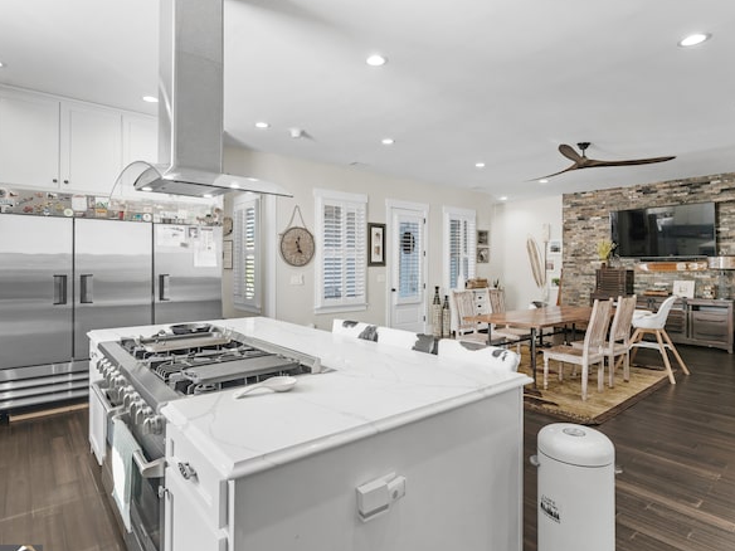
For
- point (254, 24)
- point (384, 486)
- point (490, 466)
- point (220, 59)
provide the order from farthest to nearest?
1. point (254, 24)
2. point (220, 59)
3. point (490, 466)
4. point (384, 486)

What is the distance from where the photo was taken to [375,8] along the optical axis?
2.32 metres

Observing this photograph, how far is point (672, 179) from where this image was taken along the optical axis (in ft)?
22.1

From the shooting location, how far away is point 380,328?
2253 mm

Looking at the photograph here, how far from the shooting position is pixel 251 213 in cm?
523

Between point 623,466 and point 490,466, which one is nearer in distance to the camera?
point 490,466

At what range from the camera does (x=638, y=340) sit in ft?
18.2

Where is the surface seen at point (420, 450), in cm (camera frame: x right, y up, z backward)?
(15, -50, -122)

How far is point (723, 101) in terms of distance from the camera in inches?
141

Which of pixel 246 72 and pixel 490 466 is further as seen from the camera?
pixel 246 72

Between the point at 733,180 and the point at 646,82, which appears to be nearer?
the point at 646,82

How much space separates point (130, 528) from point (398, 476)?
1.11 meters

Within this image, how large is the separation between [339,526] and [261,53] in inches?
109

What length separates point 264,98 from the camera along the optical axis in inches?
138

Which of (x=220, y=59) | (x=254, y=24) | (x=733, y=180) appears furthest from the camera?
(x=733, y=180)

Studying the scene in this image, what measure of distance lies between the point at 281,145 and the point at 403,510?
435 cm

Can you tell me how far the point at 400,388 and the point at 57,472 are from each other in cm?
236

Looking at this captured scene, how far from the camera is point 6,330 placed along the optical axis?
319 cm

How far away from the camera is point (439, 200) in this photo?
7.30 metres

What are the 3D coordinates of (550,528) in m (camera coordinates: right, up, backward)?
(0.67, -0.93, -1.61)

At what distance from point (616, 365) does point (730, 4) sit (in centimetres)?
379

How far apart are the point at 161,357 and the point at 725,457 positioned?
11.1 feet

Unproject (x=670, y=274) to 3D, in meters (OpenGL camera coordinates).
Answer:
(4.77, 0.01, -6.92)
